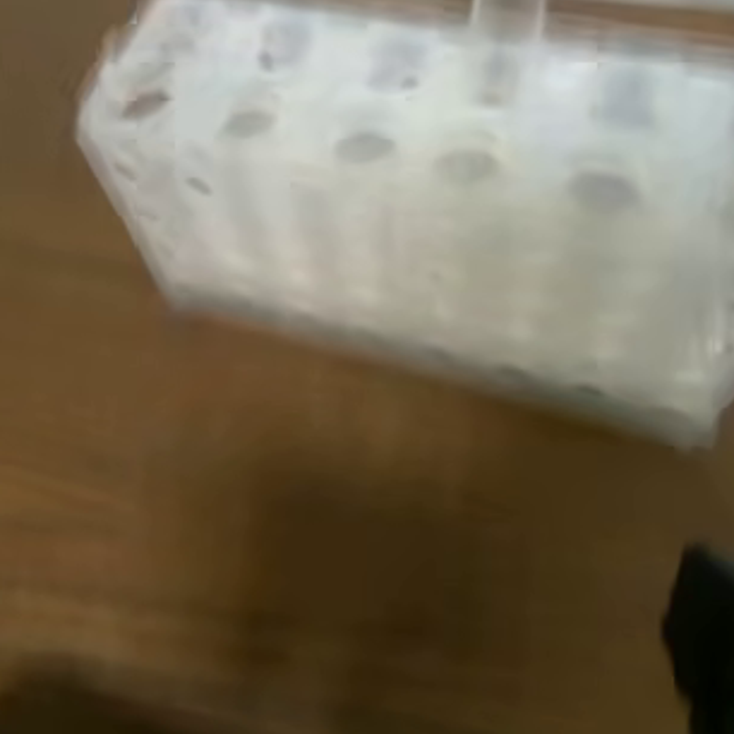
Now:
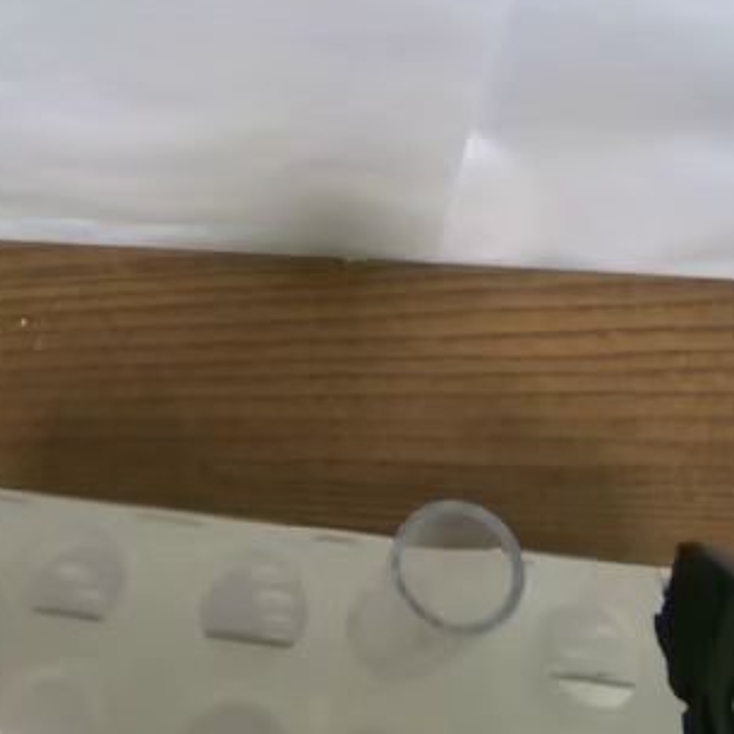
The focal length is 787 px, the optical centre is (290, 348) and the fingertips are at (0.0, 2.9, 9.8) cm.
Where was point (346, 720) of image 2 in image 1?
[446, 117]
